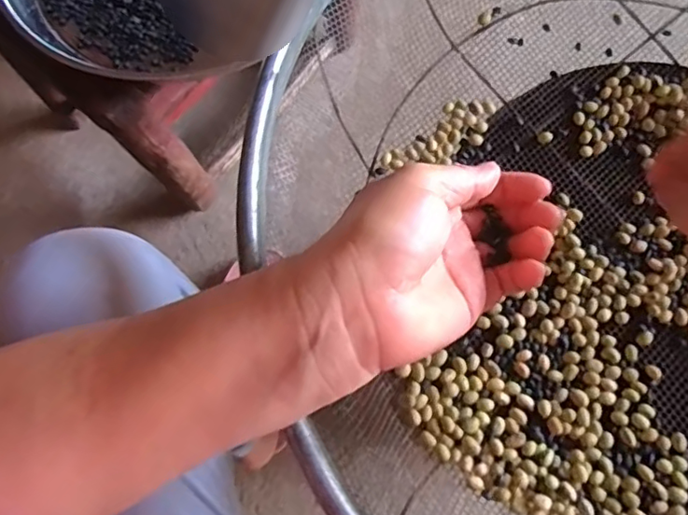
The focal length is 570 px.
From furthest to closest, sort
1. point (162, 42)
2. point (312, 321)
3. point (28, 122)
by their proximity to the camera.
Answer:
point (28, 122)
point (162, 42)
point (312, 321)

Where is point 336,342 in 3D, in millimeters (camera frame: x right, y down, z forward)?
(-3, 32, 224)

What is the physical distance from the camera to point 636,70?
0.398 meters

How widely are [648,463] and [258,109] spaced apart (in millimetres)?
303

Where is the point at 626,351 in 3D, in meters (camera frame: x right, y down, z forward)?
(0.178, 0.056, 0.369)

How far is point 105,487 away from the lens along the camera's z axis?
239 mm

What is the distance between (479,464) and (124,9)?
0.479 m

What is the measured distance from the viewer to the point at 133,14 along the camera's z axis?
1.654ft

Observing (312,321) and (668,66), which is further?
(668,66)

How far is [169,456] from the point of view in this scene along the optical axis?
0.239m

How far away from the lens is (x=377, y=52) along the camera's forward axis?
857 mm

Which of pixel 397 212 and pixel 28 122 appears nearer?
pixel 397 212

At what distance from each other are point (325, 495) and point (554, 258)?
0.214 m

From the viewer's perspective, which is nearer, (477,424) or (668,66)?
(477,424)

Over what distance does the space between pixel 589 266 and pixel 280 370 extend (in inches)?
9.46

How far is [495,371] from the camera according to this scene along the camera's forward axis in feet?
1.177

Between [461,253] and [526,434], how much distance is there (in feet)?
0.445

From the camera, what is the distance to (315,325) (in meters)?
0.222

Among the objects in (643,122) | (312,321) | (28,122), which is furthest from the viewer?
(28,122)

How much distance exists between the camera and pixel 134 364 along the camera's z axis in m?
0.228

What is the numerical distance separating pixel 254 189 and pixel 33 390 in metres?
0.128

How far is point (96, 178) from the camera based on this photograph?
787 mm

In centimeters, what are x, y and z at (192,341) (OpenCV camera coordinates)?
(-5.9, 3.1, 22.7)
